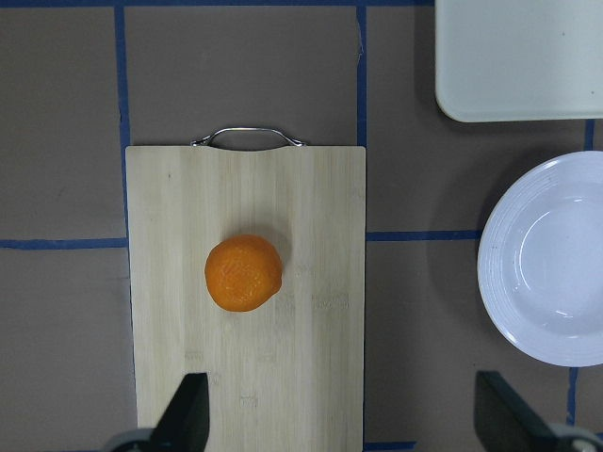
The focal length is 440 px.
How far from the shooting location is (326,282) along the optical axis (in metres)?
0.460

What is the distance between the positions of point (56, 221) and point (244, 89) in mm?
238

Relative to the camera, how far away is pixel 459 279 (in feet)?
1.551

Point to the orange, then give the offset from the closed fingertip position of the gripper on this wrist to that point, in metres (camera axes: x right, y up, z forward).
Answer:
[243, 273], offset (-0.067, 0.015, 0.228)

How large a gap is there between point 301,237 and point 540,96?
0.289m

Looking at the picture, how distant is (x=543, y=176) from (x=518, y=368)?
0.216 metres

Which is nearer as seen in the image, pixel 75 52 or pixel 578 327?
pixel 75 52

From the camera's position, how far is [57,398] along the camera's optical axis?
0.472 m

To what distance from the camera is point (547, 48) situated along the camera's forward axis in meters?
0.447

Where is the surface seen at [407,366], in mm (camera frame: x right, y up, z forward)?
(112, -156, 481)

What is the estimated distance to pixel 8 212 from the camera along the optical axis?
17.66 inches

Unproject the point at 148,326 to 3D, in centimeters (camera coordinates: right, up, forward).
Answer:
(-16.5, -10.6, 45.8)

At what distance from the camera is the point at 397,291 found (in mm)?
471

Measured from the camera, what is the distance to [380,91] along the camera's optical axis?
1.467ft

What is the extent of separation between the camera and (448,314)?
47.7cm

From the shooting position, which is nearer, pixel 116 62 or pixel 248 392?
pixel 116 62

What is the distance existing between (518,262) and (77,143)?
0.475m
